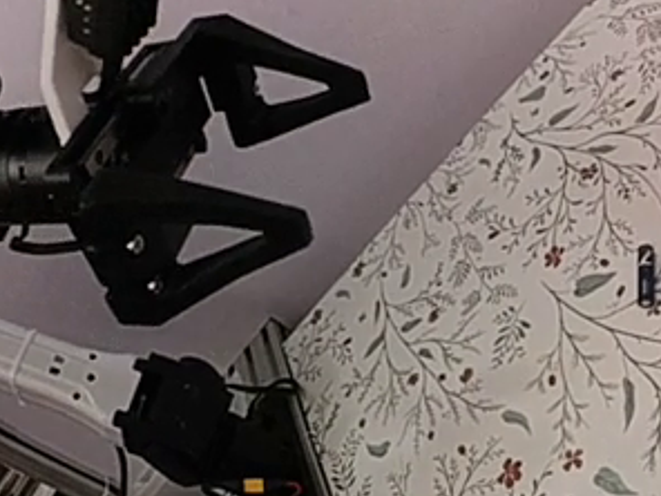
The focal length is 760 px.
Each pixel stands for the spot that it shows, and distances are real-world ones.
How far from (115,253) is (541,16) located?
2.011ft

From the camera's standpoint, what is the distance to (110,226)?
0.26 m

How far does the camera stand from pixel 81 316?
2.534ft

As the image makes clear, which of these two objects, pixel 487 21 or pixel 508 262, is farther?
pixel 487 21

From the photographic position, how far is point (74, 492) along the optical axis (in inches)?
32.59

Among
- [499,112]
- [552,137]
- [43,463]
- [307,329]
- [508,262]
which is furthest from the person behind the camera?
[43,463]

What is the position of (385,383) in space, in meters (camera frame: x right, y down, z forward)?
(0.043, 0.107, 0.597)

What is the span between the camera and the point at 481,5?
736 millimetres

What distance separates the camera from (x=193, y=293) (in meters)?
0.29

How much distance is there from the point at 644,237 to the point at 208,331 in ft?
1.65

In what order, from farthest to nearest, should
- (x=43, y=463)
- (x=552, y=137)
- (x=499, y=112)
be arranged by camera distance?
(x=43, y=463) → (x=499, y=112) → (x=552, y=137)

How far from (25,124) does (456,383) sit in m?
0.34

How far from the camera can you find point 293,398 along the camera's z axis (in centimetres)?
68.5

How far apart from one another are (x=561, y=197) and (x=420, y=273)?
147 millimetres

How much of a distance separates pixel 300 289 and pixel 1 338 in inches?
13.83

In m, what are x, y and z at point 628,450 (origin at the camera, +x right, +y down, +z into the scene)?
(0.162, 0.108, 0.382)

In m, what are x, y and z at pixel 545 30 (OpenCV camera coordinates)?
(0.221, -0.232, 0.759)

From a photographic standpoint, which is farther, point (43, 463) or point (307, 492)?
point (43, 463)

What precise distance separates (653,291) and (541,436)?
111mm

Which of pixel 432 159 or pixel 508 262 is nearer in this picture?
pixel 508 262

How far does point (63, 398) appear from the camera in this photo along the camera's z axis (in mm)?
548

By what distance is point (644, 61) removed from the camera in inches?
22.40

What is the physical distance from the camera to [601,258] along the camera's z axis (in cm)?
48.4
